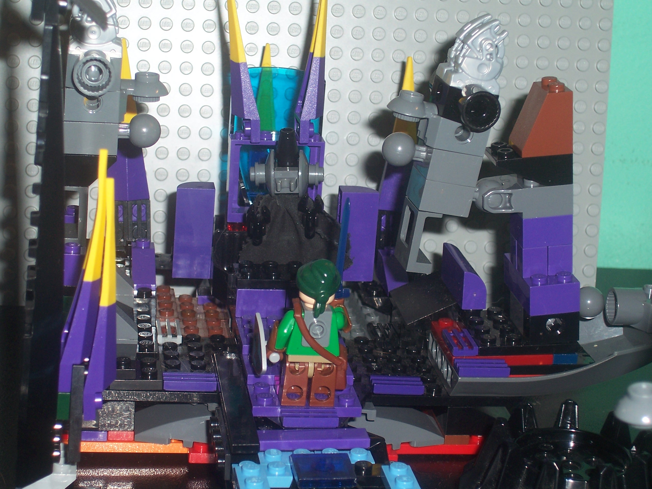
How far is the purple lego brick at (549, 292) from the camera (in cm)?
48.6
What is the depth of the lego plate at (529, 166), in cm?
47.5
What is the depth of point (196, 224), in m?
0.524
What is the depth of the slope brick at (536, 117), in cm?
46.9
